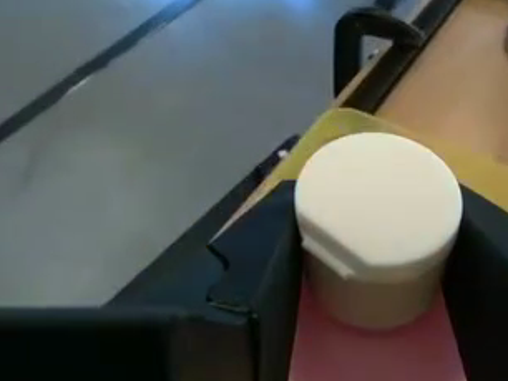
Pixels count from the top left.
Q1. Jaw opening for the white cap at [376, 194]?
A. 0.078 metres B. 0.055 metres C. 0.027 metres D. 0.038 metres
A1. C

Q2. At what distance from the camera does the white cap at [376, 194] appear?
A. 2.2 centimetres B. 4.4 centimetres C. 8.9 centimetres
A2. C

